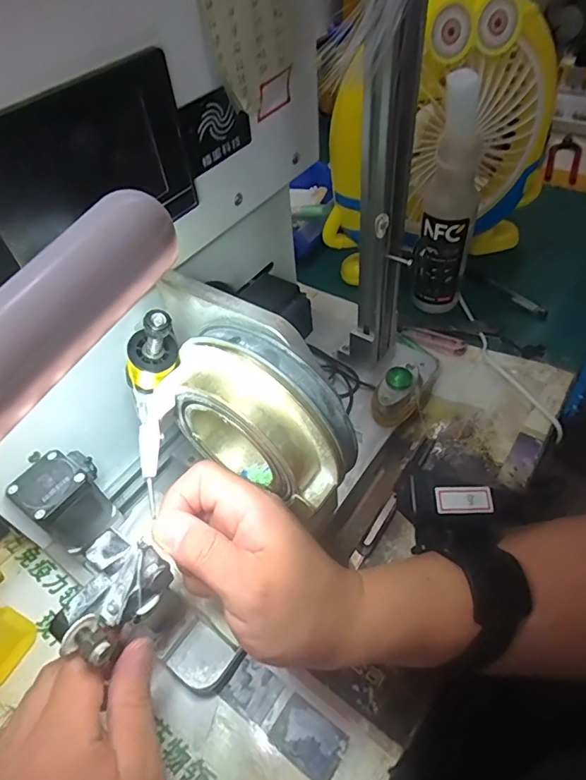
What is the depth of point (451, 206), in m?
0.443
